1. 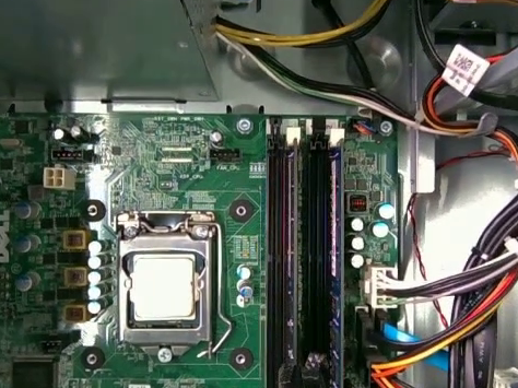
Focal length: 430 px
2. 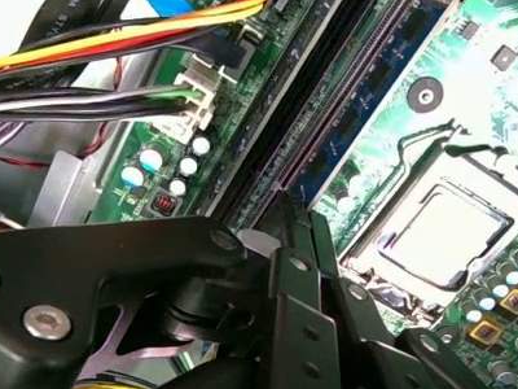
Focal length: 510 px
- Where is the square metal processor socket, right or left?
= right
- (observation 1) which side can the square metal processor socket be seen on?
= left
